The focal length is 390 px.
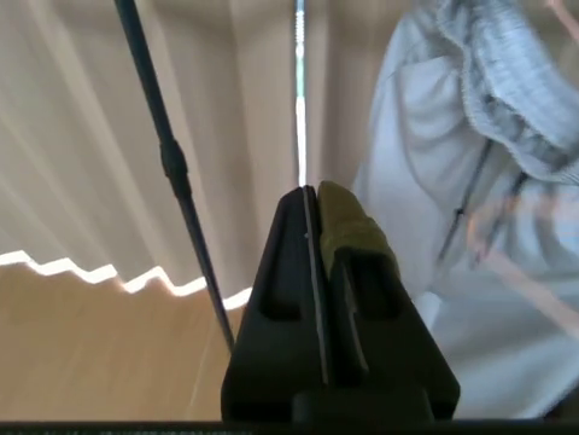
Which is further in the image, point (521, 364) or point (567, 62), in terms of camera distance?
point (567, 62)

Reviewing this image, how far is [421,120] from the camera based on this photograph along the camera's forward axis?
51.9cm

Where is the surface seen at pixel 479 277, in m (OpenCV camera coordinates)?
(0.238, 0.075, 0.493)

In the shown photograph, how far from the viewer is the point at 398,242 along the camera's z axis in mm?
646

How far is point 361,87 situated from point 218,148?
1.058ft

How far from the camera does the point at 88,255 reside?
1294mm

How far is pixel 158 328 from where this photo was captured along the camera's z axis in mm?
1287

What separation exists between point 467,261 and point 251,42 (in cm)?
48.1

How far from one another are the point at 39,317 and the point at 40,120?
830 mm

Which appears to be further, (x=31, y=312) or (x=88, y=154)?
(x=31, y=312)

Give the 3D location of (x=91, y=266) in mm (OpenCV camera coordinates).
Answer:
(-695, 171, 1363)

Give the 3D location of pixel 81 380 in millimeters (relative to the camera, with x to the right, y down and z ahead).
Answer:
(-651, 508, 1212)

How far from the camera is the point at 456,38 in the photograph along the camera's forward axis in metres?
0.43

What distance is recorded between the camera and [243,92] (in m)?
0.76

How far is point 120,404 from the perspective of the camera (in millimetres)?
1160

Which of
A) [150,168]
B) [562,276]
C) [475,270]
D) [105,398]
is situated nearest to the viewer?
[562,276]

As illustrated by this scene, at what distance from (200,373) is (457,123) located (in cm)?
104.7

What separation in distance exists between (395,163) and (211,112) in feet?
1.20

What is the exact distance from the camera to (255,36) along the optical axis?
0.65m

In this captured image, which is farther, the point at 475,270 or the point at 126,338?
the point at 126,338

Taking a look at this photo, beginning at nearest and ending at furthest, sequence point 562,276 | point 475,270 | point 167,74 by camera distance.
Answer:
point 562,276
point 475,270
point 167,74

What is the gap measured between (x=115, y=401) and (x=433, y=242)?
107.1 centimetres

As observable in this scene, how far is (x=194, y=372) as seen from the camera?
47.09 inches
